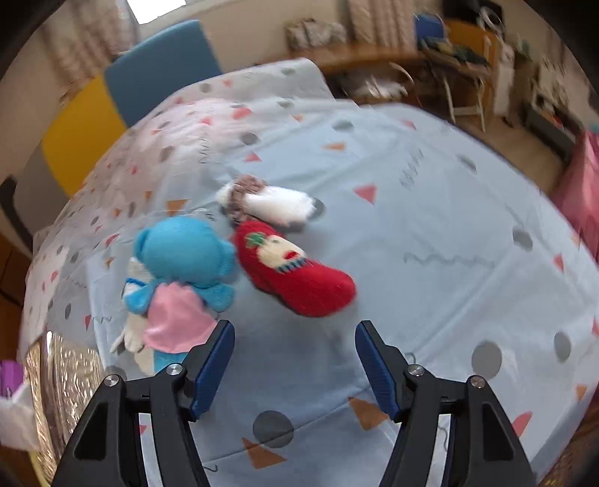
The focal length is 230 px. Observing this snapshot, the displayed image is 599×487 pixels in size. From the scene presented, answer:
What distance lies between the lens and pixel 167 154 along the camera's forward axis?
28.6 cm

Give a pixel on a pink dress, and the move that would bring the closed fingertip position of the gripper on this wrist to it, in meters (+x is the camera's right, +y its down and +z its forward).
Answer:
[179,318], offset (-0.087, 0.006, 0.024)

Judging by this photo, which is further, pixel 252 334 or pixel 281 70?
pixel 281 70

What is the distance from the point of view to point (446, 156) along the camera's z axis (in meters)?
0.222

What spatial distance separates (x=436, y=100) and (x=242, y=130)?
1.595 m

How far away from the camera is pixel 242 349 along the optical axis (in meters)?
0.173

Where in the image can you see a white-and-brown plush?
(270, 204)

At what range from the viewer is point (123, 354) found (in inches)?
7.62

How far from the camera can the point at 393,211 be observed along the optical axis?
0.667 ft

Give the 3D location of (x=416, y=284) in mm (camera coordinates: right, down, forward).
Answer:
(98, 18, 164)

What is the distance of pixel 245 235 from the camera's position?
17.3cm

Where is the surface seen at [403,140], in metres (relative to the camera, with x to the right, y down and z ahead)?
(0.146, -0.160, 0.250)

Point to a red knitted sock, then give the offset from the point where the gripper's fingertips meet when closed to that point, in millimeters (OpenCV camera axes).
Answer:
(296, 274), offset (0, -28, 28)

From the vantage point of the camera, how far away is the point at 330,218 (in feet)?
0.709

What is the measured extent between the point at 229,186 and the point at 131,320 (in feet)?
0.555

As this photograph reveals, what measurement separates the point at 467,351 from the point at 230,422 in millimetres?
188

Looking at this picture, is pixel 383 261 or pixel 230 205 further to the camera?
pixel 230 205

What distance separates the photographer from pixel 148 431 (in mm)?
143

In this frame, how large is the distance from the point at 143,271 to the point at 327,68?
25.70 inches

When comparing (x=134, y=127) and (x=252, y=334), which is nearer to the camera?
(x=252, y=334)
